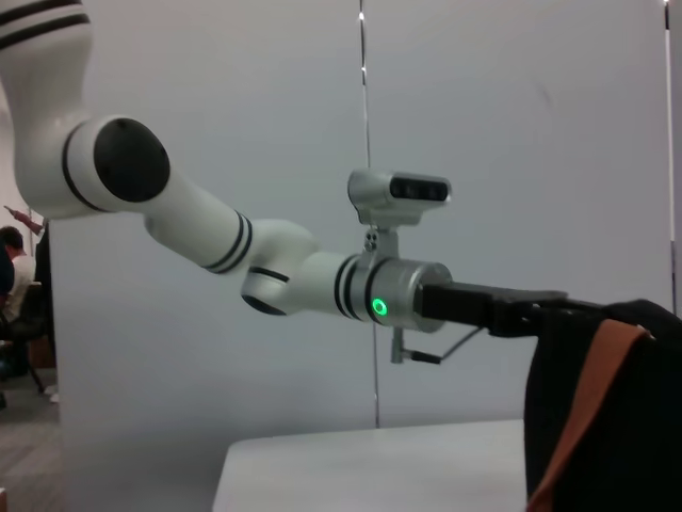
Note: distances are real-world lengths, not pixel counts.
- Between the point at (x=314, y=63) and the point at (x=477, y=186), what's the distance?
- Roughly 260 millimetres.
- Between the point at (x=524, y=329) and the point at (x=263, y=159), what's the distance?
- Roughly 451 millimetres.
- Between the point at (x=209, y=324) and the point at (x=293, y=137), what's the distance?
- Roughly 258 millimetres.
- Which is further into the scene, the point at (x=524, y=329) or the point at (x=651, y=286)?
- The point at (x=651, y=286) is more distant.
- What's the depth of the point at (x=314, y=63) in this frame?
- 812 millimetres from the camera.
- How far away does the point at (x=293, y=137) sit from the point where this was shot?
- About 812 millimetres.
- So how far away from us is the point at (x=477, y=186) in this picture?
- Close to 838 millimetres.
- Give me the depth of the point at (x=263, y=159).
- Roughly 809 millimetres from the viewpoint.
